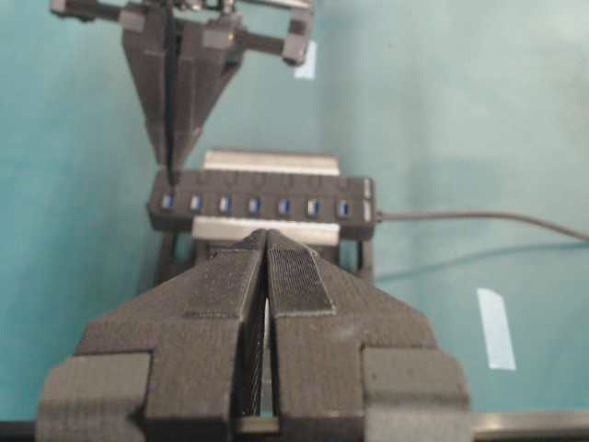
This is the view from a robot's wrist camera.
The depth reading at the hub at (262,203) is 39.8 cm.
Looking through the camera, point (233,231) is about 38.9 cm away.
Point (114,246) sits 43.1 cm from the camera.
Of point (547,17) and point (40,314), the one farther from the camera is point (547,17).
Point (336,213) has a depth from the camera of 39.2 cm.
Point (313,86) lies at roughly 52.6 cm from the camera.
